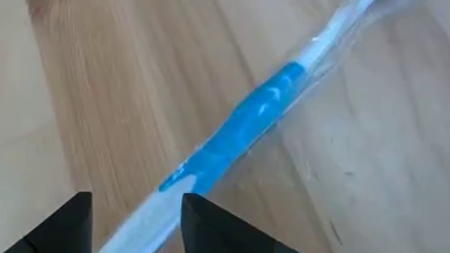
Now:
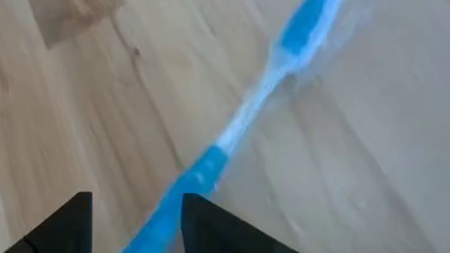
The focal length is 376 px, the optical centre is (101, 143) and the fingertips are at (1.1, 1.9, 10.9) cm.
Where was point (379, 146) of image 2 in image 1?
out of view
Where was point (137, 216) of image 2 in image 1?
[200, 129]
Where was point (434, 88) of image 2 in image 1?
out of view
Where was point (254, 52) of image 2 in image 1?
out of view
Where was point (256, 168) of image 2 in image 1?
[338, 83]
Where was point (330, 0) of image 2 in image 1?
out of view
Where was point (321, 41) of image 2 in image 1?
out of view
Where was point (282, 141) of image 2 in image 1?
[370, 57]
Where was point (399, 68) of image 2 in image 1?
out of view
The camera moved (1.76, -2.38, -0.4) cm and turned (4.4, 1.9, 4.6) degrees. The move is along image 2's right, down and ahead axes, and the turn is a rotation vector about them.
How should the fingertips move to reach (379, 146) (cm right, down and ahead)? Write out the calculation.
In image 1: out of view, so can't triangulate
Depth ≈ 11.5 cm
Right of the camera = (x - centre x) × depth / focal length = (379 - 101) × 11.5 / 376 = 8.5 cm
Down from the camera = (y - centre y) × depth / focal length = (146 - 143) × 11.5 / 376 = 0.1 cm
Offset = (right, down, depth) - fingertips = (8.5, 0.1, 11.5) - (1.1, 1.9, 10.9) = (7.4, -1.8, 0.6) cm
Is that point where the fingertips would close? no
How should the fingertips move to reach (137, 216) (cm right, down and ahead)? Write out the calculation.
In image 1: (200, 129)
Lens distortion: small
Without the rotation = (200, 129) rotated by (-4.4, -1.9, -4.6) degrees = (186, 151)
Disparity in y = 151 - 216 = -65 px
Pixels from centre = 151 - 143 = 8 px
Depth = (focal length × move down - pixels from centre × move ahead) / disparity = (376 × (-2.38) - 8 × (-0.4)) / (-65) = (-894.88 - (-3.2)) / (-65) = -891.68 / (-65) = 13.7 cm
Right of the camera = (x - centre x) × depth / focal length = (137 - 101) × 13.7 / 376 = 1.3 cm
Down from the camera = (y - centre y) × depth / focal length = (216 - 143) × 13.7 / 376 = 2.7 cm
Offset = (right, down, depth) - fingertips = (1.3, 2.7, 13.7) - (1.1, 1.9, 10.9) = (0.2, 0.8, 2.8) cm
Is that point where the fingertips would close? no
